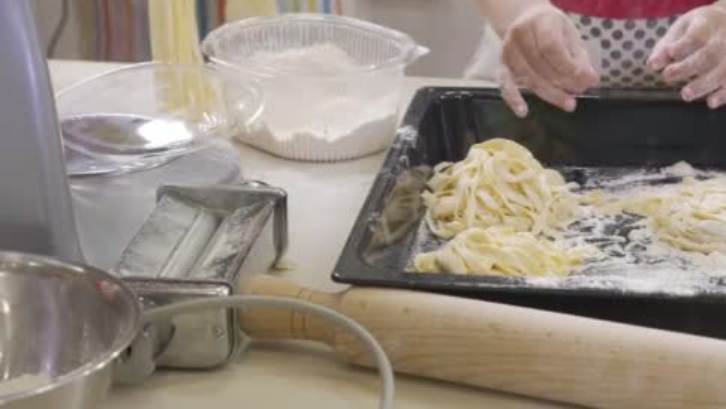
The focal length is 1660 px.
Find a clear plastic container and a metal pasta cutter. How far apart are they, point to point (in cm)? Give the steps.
Clear plastic container: pixel (319, 83), depth ≈ 138.8 cm
Metal pasta cutter: pixel (202, 265), depth ≈ 112.3 cm
Offset across the image ≈ 14.7 cm
Depth offset = 138.8 − 112.3 = 26.5 cm
Straight-line distance = √(offset across the image² + depth offset²) = √(14.7² + 26.5²) = 30.3 cm
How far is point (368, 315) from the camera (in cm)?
109.3
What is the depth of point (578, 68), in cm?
134.2
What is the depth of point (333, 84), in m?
1.39
